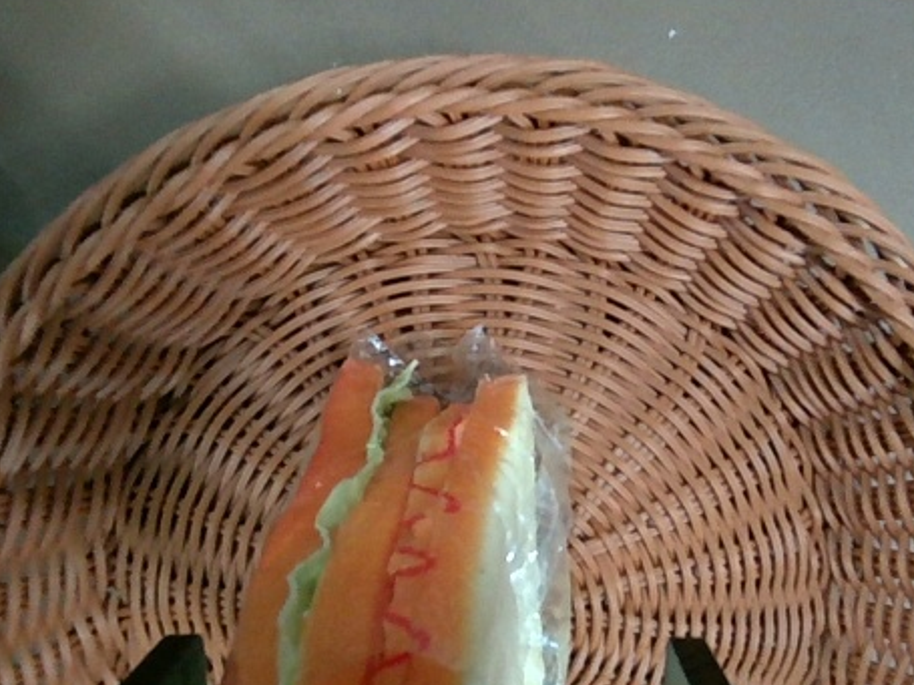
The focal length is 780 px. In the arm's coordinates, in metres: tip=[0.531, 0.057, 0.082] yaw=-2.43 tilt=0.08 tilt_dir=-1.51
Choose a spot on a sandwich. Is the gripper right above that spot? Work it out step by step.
Sandwich: pixel (404, 603)
Spot straight below the gripper: (441, 651)
Offset right in the picture: about -0.005 m
Offset up in the picture: about 0.020 m
Picture right, in the arm's axes = (cos(yaw), sin(yaw)) = (cos(-2.43), sin(-2.43)) = (-0.757, -0.653)
Picture up, in the arm's axes = (-sin(yaw), cos(yaw)) = (0.653, -0.757)
Move = offset right * picture right + offset up * picture up = -0.005 * (-0.757, -0.653) + 0.020 * (0.653, -0.757) = (0.017, -0.012) m
New position = tip + move = (0.531, 0.057) + (0.017, -0.012) = (0.548, 0.045) m
Length of the move = sqrt(0.017^2 + (-0.012)^2) = 0.021 m
Lined up (within 0.02 m)? 0.021 >= 0.02, so no
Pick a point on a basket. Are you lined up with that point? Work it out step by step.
Basket: pixel (796, 372)
Spot straight below the gripper: (441, 651)
Offset right in the picture: about 0.100 m
Offset up in the picture: about 0.054 m
Picture right, in the arm's axes = (cos(yaw), sin(yaw)) = (cos(-2.43), sin(-2.43)) = (-0.757, -0.653)
Picture up, in the arm's axes = (-sin(yaw), cos(yaw)) = (0.653, -0.757)
Move = offset right * picture right + offset up * picture up = 0.100 * (-0.757, -0.653) + 0.054 * (0.653, -0.757) = (-0.040, -0.106) m
New position = tip + move = (0.531, 0.057) + (-0.040, -0.106) = (0.491, -0.049) m
Length of the move = sqrt((-0.040)^2 + (-0.106)^2) = 0.113 m
Lined up (within 0.02 m)? 0.113 >= 0.02, so no
